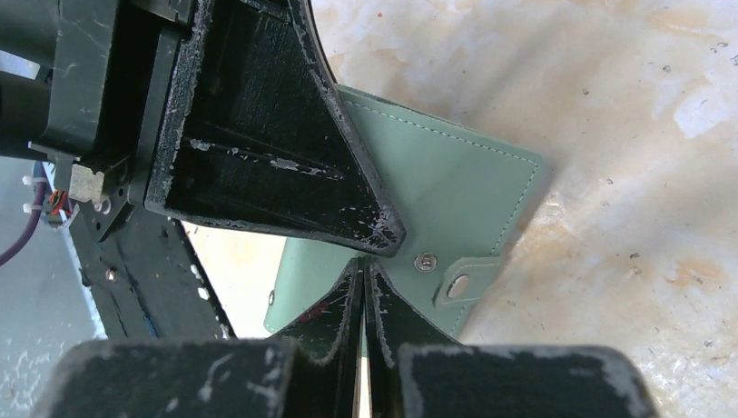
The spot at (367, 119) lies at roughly 12.7 centimeters from the camera.
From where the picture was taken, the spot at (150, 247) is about 29.0 centimeters away.
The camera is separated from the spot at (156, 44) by 9.5 centimeters.
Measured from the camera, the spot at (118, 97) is 9.4 centimeters away.
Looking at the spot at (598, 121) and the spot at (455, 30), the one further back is the spot at (455, 30).
